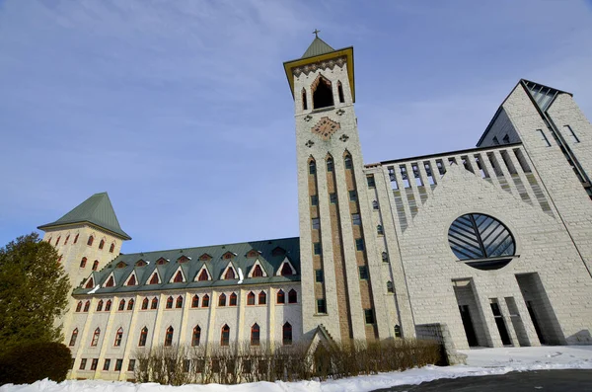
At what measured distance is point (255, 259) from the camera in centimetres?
3378

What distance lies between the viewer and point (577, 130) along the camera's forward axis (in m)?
30.0

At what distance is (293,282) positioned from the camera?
28.9 metres

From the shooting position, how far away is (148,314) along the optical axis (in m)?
31.9

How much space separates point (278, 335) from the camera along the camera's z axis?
27031 millimetres

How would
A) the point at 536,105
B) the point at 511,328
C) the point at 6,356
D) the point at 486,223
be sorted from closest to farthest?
the point at 6,356 < the point at 511,328 < the point at 486,223 < the point at 536,105

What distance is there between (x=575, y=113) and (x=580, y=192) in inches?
460

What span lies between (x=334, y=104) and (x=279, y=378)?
30.2m

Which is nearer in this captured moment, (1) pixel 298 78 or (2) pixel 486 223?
(2) pixel 486 223

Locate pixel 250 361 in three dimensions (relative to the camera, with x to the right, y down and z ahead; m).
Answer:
(-2.64, 9.53, 15.27)

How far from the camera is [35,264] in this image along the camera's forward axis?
31.3m

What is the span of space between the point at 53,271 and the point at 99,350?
11.2m

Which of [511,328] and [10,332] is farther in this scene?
[10,332]

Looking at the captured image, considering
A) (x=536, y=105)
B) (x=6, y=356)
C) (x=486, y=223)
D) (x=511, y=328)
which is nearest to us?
(x=6, y=356)

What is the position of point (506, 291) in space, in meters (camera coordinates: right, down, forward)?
(18.46, 8.39, 23.30)

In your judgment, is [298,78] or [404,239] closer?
[404,239]

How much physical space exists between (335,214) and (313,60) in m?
23.4

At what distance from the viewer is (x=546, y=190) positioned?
26688 millimetres

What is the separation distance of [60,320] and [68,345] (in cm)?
323

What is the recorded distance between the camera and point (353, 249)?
1033 inches

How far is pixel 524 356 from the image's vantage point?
16953mm

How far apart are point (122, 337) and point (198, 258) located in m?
11.9

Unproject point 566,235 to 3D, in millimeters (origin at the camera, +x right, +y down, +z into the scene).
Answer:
(24838, 3619, 24375)
